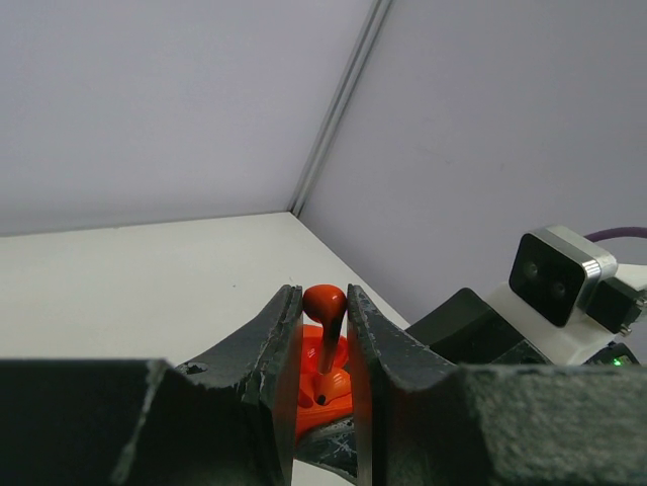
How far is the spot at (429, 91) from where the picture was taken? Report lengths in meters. 0.736 meters
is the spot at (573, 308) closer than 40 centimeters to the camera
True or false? true
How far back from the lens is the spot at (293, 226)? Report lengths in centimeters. 90.7 centimeters
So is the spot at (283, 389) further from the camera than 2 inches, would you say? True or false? true
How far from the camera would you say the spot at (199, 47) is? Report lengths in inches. 23.5 inches
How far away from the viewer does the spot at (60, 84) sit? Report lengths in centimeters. 50.8 centimeters
